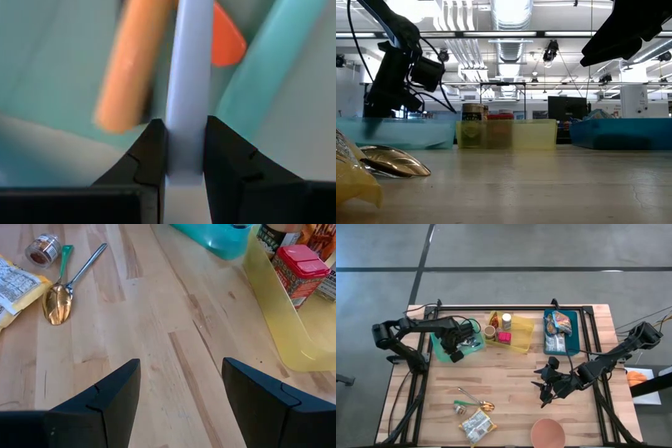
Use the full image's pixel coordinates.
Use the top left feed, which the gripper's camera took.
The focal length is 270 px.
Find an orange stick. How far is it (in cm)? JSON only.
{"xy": [137, 38], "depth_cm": 11.1}
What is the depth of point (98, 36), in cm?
11.9
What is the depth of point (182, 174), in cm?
9.3
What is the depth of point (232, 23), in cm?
10.8
